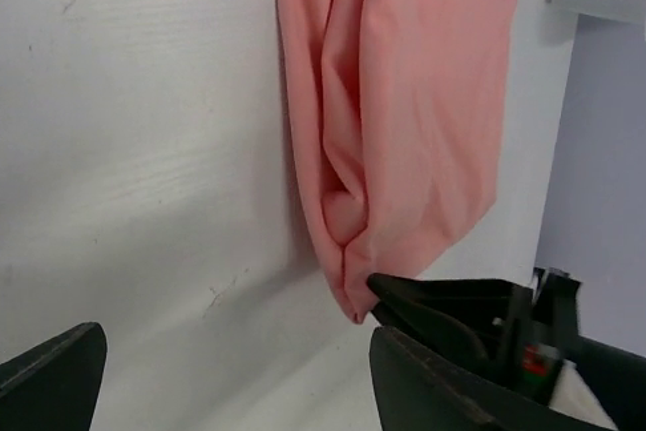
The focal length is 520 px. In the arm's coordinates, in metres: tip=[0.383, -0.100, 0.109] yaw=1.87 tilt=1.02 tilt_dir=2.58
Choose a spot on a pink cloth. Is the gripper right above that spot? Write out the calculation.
Pink cloth: at (396, 33)
Where the gripper would land: (73, 279)
Gap right in the picture ≈ 0.154 m
Gap up in the picture ≈ 0.100 m
Picture right, in the arm's axes = (cos(yaw), sin(yaw)) = (cos(1.87), sin(1.87)) = (-0.295, 0.956)
Picture up, in the arm's axes = (-sin(yaw), cos(yaw)) = (-0.956, -0.295)
Move = gap right × picture right + gap up × picture up = 0.154 × (-0.295, 0.956) + 0.100 × (-0.956, -0.295) = (-0.141, 0.118) m
Target = tip + move = (0.383, -0.100) + (-0.141, 0.118) = (0.242, 0.018) m
Distance to move = √((-0.141)² + 0.118²) = 0.184 m
Lined up (within 0.02 m)? 0.184 ≥ 0.02, so no
